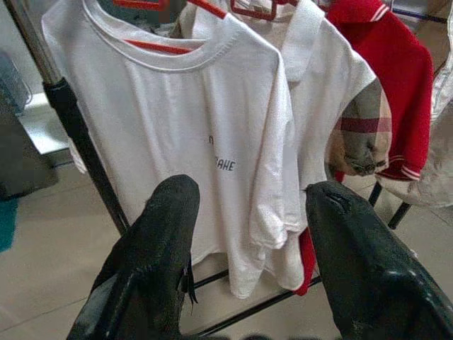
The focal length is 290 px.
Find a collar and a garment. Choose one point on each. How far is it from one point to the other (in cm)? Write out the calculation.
Collar: pixel (343, 10), depth ≈ 35.8 cm
Garment: pixel (165, 115), depth ≈ 40.6 cm
Offset in the image plane ≈ 26.3 cm
Depth offset = 40.6 − 35.8 = 4.8 cm
Straight-line distance = √(offset in the image plane² + depth offset²) = √(26.3² + 4.8²) = 26.7 cm
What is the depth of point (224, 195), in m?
0.454
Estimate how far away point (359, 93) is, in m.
0.340
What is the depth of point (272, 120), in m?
0.350
